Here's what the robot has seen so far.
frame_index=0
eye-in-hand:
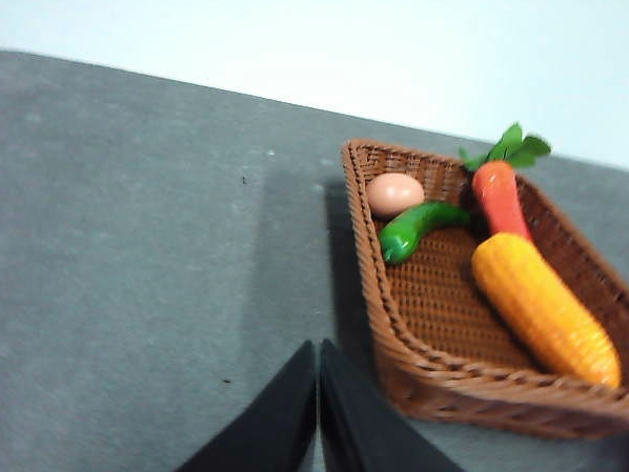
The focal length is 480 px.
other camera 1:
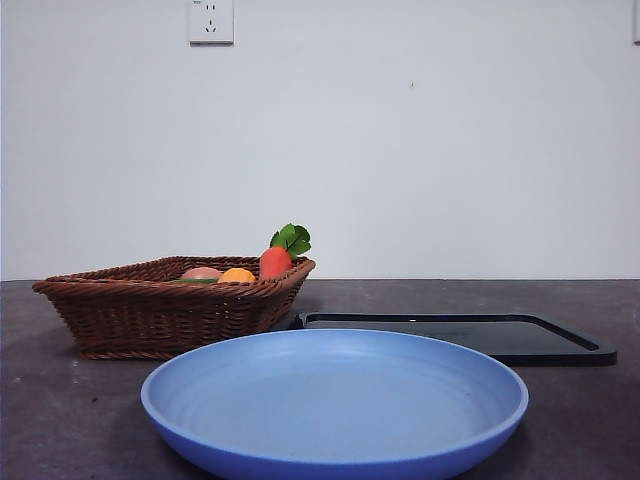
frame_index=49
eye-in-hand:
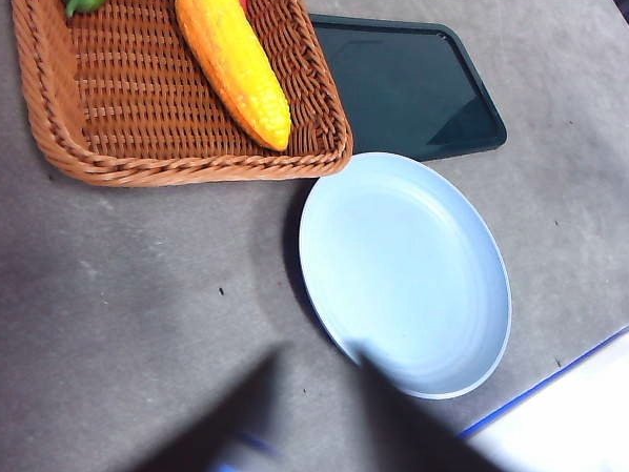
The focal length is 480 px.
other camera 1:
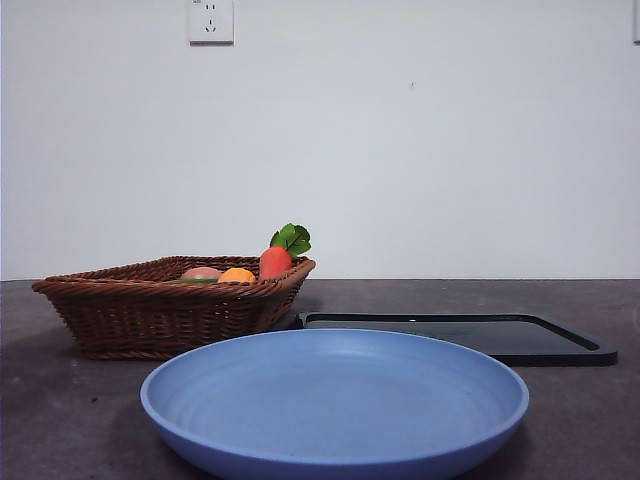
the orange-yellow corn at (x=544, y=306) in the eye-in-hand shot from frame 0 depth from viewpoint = 311 millimeters
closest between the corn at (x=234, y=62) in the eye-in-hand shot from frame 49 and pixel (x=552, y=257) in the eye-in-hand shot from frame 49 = The corn at (x=234, y=62) in the eye-in-hand shot from frame 49
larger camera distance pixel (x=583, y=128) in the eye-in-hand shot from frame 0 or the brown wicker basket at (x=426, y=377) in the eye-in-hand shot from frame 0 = Pixel (x=583, y=128) in the eye-in-hand shot from frame 0
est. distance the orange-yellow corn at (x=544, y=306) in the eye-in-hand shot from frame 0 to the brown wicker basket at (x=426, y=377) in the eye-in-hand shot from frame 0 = 137 millimeters
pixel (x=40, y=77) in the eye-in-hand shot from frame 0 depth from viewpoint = 578 millimeters
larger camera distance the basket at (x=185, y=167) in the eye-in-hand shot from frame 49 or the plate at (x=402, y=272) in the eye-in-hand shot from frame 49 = The plate
